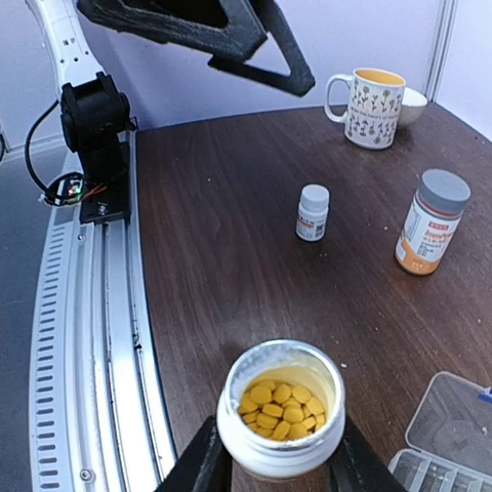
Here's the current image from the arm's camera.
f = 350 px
Input: the move, not forward, that aims the claw at the white bottle? Give it in inches.
Output: right: 0.0 and up: 1.1
